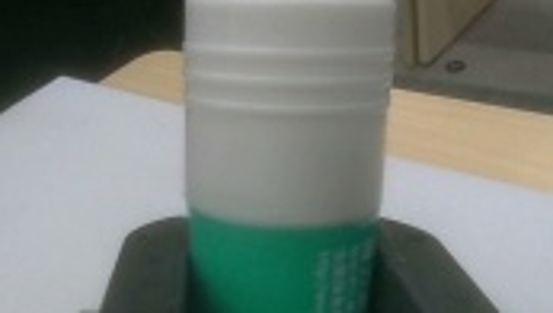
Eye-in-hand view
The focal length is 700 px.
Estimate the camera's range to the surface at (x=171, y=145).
About 43.9 centimetres

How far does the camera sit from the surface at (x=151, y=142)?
About 44.6 centimetres

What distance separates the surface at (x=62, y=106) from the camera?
About 50.9 centimetres

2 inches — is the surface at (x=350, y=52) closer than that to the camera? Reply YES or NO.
NO

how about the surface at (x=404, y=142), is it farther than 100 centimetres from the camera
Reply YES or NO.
NO

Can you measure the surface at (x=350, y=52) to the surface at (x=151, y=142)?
About 38.1 centimetres

